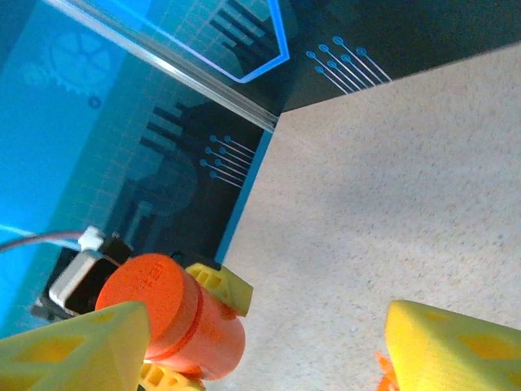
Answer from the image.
[request] Along the direction of approach, how far does the orange cap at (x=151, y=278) lie ahead of the tips in centimetres? Number only.
[reply] 6.3
[request] Which way, and how far, should the hand shift sideways to be centered on the orange cap in centimetres? Number only. Positive means right.
[reply] -6.0
